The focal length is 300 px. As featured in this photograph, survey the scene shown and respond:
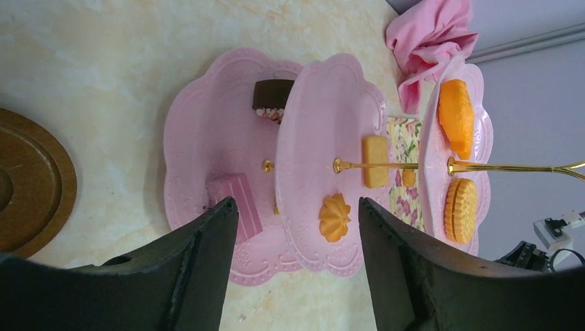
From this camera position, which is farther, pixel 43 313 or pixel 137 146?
pixel 137 146

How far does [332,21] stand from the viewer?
18.03 inches

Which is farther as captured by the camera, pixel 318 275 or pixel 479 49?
pixel 479 49

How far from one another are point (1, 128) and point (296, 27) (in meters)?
0.327

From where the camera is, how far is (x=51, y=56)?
8.55 inches

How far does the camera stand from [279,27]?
37.9cm

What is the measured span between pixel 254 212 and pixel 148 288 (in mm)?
249

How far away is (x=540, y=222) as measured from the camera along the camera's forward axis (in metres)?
0.452

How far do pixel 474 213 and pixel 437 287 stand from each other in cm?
19.5

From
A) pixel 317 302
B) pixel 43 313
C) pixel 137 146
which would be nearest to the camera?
pixel 43 313

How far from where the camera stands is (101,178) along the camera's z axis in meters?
0.238

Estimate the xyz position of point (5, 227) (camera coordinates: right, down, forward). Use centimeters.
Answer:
(-19.2, 4.1, 19.4)

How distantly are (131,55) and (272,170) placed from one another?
7.28 inches

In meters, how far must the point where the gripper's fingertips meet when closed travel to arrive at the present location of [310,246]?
0.111

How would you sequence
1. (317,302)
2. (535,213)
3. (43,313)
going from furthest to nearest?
1. (535,213)
2. (317,302)
3. (43,313)

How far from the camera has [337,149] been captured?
0.940 feet

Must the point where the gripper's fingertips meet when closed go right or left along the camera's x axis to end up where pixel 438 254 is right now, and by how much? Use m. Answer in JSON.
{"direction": "right", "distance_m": 0.037}

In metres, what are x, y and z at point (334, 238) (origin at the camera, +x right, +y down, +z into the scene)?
(0.034, 0.067, 0.271)

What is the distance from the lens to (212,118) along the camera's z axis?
0.305 m

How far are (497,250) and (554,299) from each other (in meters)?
0.844

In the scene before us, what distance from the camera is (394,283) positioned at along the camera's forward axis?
93 mm

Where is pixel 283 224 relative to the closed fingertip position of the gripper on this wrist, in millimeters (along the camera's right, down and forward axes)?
(-10, 23, 67)

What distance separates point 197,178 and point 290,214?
0.116 m

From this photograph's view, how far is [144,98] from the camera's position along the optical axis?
263 millimetres

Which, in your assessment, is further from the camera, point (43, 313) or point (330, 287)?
point (330, 287)

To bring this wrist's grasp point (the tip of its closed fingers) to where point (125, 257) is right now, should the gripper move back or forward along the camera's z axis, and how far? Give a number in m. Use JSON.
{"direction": "back", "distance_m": 0.072}

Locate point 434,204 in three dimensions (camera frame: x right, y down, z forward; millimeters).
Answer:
(82, 23, 178)
